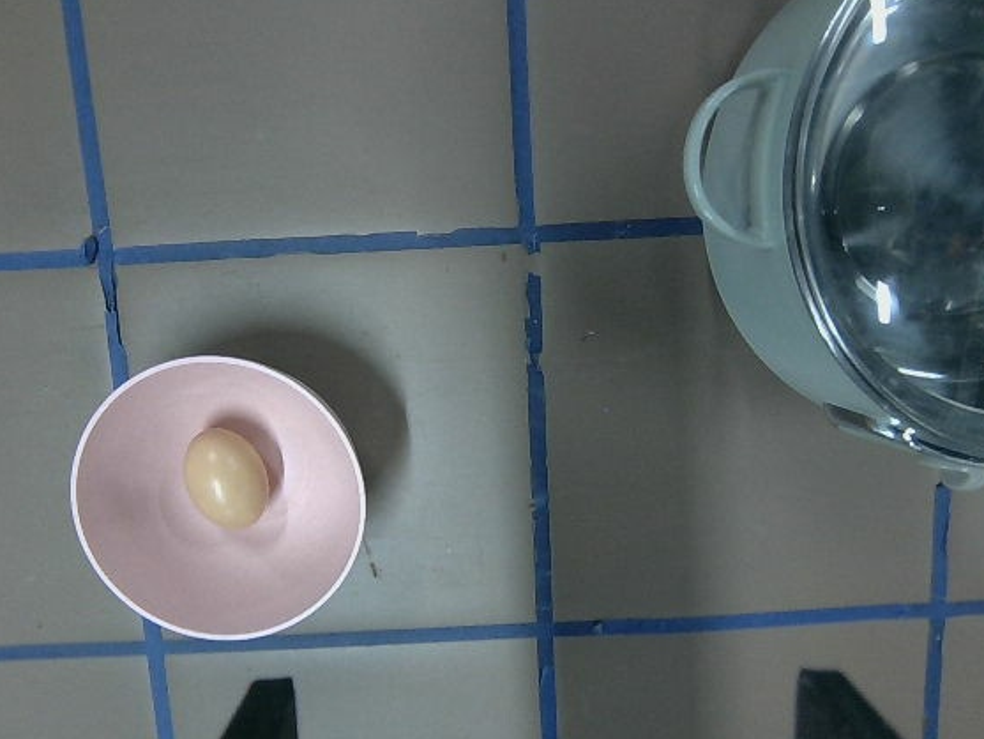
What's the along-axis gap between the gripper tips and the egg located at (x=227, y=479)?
28.4cm

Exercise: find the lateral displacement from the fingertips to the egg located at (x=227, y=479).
Left 15.0cm

